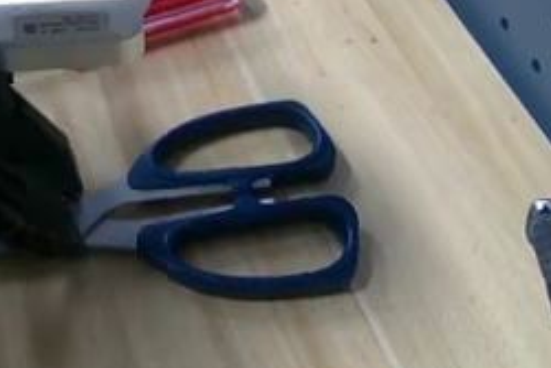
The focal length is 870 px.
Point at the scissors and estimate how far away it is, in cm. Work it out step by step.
Position in the image: (247, 188)
Edges: (80, 212), (339, 196)
Size in pixels = √((339 − 80)² + (212 − 196)²) = 259 px
Physical size ≈ 9.2 cm
Distance = focal length × physical size ÷ size in pixels = 870 × 9.2 ÷ 259 = 30.9 cm
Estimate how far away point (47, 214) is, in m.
0.286
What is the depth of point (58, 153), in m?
0.286
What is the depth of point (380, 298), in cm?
29.0
